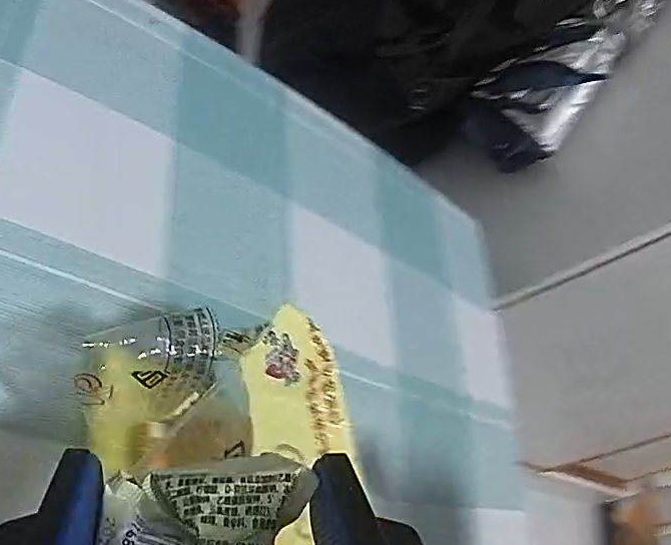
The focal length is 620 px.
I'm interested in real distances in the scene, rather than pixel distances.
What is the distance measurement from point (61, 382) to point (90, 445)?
0.021 m

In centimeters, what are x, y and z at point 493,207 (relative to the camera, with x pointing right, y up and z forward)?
(14.5, 5.9, 55.0)

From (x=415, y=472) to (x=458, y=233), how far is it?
0.197 meters

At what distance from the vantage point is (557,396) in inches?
30.47

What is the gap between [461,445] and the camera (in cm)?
34.0

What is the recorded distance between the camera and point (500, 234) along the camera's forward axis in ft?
1.766

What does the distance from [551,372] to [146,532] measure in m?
0.664

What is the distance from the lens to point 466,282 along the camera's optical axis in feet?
1.375

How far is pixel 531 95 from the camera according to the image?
0.473 m

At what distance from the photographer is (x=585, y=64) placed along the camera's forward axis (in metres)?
0.453

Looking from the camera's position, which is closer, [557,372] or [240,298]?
[240,298]

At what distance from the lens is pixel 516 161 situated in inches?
20.32

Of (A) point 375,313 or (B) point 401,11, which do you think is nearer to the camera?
(A) point 375,313

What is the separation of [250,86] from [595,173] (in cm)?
31.9

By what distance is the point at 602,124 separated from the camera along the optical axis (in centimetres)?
49.7

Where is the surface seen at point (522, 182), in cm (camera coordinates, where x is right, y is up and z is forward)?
(17.1, 8.1, 53.8)

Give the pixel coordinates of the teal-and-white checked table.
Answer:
[3, 237]

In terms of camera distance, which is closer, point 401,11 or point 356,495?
point 356,495
